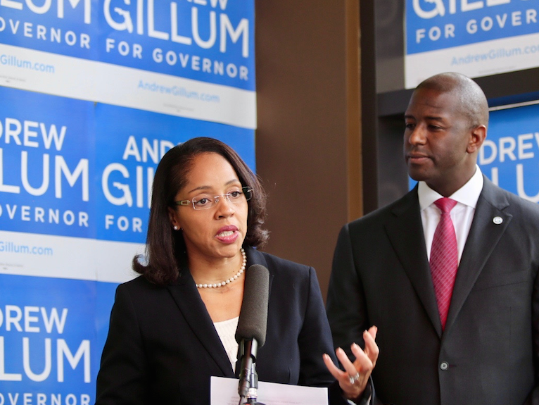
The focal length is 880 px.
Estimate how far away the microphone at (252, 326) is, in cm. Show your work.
Opposite edges: (254, 264), (249, 404)
Physical size across the view: about 32.0 cm
Size in pixels = sqrt((254 - 249)^2 + (404 - 264)^2) = 140 px
Distance from the camera = focal length * physical size / size in pixels = 880 * 32.0 / 140 = 201.1 cm
